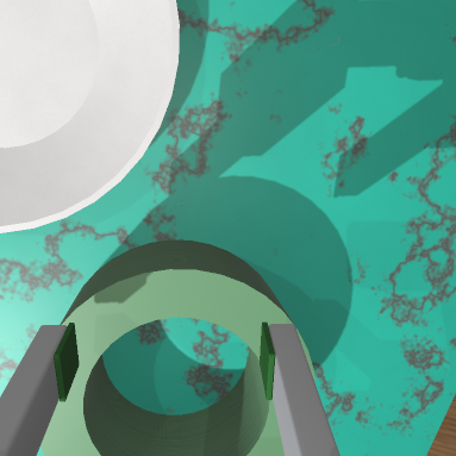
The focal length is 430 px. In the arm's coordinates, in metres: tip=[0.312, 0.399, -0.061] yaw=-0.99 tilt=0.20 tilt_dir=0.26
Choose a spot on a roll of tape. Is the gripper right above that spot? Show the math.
Roll of tape: pixel (149, 442)
Going straight down, the gripper lands at: (169, 313)
Error right in the image ≈ -0.010 m
Error up in the image ≈ -0.075 m
Image right, in the arm's axes = (cos(yaw), sin(yaw)) = (cos(-0.99), sin(-0.99)) = (0.549, -0.836)
Image up, in the arm's axes = (-sin(yaw), cos(yaw)) = (0.836, 0.549)
Move = error right · image right + error up · image up = -0.010 · (0.549, -0.836) + (-0.075) · (0.836, 0.549) = (-0.068, -0.033) m
New position = tip + move = (0.312, 0.399) + (-0.068, -0.033) = (0.244, 0.366) m
Distance to move = √((-0.068)² + (-0.033)²) = 0.076 m
Lined up (within 0.02 m)? 0.076 ≥ 0.02, so no
